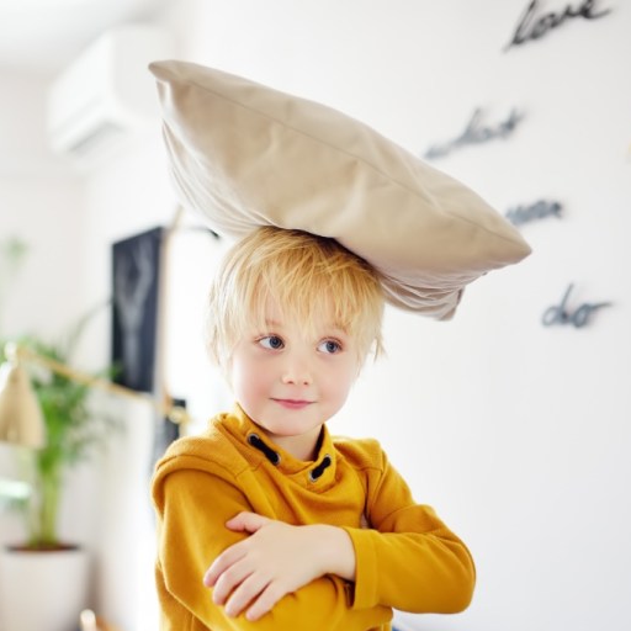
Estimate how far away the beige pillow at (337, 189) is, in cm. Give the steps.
Edges: (158, 96), (529, 252)
Real size ≈ 39.0 cm
Size in pixels = √((529 - 158)² + (252 - 96)²) = 402 px
Focal length ≈ 930 px
Depth = focal length × real size / size in pixels = 930 × 39.0 / 402 = 90.2 cm
